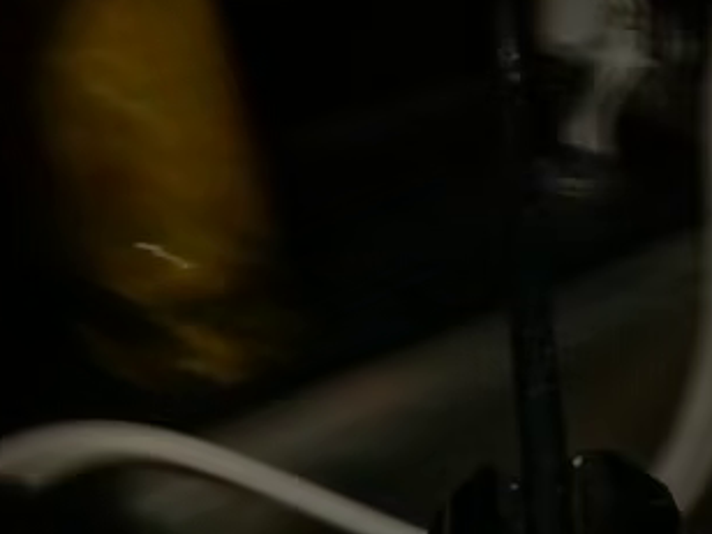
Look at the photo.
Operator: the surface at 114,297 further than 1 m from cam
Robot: no
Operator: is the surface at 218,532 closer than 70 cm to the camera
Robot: yes
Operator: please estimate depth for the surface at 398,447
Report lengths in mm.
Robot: It's about 394 mm away.
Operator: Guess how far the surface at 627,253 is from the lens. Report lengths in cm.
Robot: 44.7 cm.
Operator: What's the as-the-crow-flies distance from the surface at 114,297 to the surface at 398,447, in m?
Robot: 0.134 m
